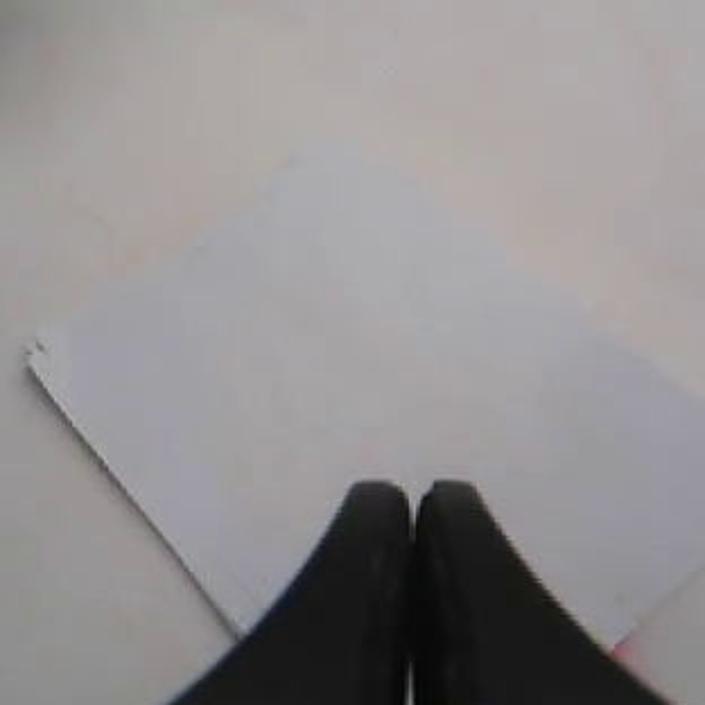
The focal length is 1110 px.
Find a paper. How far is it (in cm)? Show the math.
Position in the image: (349, 337)
Endpoints: (236, 629), (512, 265)
Size in pixels = √((512 - 236)² + (629 - 265)²) = 457 px
True size ≈ 23.5 cm
Distance = focal length · true size / size in pixels = 1110 · 23.5 / 457 = 57.1 cm
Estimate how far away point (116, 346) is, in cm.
59.2
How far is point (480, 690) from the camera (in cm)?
7.5
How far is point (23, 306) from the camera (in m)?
0.62
